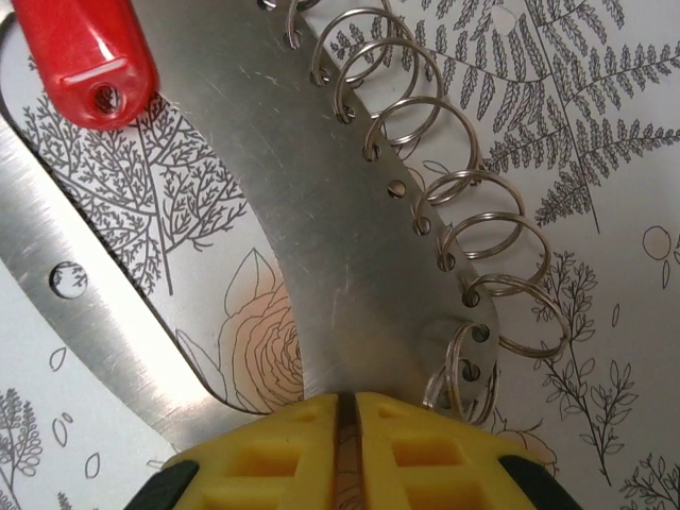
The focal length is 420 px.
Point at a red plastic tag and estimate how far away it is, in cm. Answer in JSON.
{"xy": [88, 48], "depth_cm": 8.5}
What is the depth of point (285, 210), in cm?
9.5
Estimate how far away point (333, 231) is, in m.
0.10
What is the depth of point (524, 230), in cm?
10.1
